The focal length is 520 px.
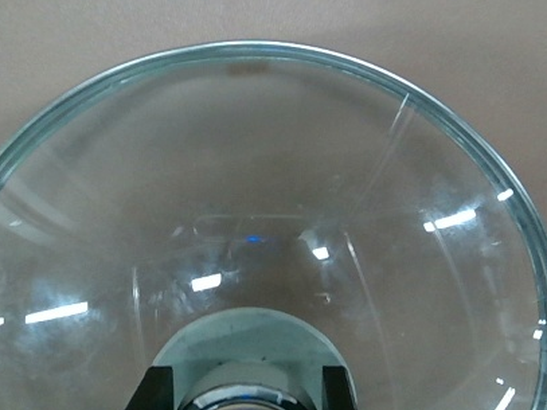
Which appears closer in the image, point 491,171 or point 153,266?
point 491,171

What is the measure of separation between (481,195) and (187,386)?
16.6 centimetres

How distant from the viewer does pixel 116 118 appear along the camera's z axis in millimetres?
235

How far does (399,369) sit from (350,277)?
5.4 cm

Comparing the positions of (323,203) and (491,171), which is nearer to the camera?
(491,171)

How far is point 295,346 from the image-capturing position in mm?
169

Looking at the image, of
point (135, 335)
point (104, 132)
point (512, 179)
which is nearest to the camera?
point (512, 179)

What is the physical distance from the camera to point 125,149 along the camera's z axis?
240 mm

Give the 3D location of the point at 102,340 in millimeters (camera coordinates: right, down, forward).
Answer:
(-85, 67, 259)

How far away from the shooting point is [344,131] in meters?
0.241

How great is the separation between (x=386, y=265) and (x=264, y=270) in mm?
60

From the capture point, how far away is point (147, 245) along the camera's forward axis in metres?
0.254

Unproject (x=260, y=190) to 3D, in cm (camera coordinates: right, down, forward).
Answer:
(-0.6, -0.7, 25.0)

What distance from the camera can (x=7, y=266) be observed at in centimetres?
24.5

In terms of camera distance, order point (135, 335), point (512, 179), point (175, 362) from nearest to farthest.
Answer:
1. point (175, 362)
2. point (512, 179)
3. point (135, 335)

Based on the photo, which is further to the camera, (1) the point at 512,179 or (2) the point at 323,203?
(2) the point at 323,203

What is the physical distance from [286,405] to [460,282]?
0.148 meters

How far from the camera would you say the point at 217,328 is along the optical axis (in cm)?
17.0

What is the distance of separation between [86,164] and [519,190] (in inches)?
7.49

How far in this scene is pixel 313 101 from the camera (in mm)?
237

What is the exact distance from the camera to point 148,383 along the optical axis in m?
0.147

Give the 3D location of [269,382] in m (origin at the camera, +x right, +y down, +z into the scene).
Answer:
(-0.001, 0.050, 0.146)

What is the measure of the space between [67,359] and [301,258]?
4.98 inches
